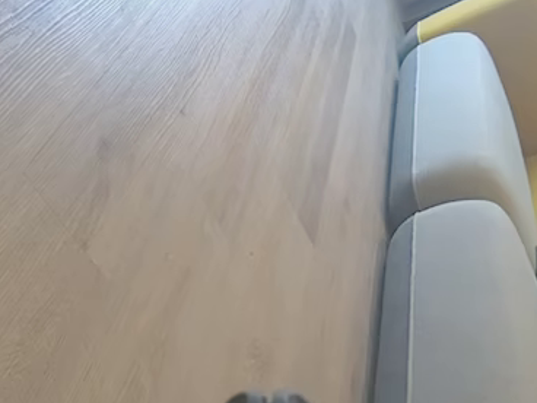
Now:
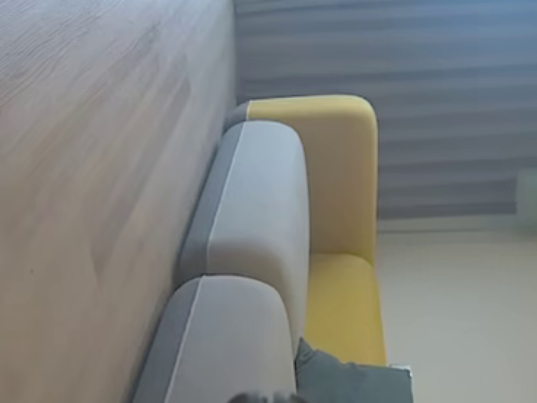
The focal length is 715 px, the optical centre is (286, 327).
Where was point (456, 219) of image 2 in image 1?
out of view
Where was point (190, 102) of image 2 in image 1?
[360, 45]
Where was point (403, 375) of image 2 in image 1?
out of view
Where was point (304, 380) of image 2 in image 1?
out of view
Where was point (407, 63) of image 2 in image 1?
out of view
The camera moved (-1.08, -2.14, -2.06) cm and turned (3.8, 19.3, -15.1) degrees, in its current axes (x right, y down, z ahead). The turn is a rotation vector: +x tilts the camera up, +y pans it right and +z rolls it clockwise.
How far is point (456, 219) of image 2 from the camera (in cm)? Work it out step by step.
Same point in image 1: out of view, so can't triangulate
Depth: about 365.7 cm
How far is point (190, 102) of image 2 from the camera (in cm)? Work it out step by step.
Same point in image 1: (360, 45)
Lens distortion: small
Corrected for the turn = (360, 45) rotated by (-3.8, -19.3, 15.1) degrees = (184, 94)
Parallax in y = 94 - 102 = -8 px, too small to triangulate
Depth: about 221.0 cm
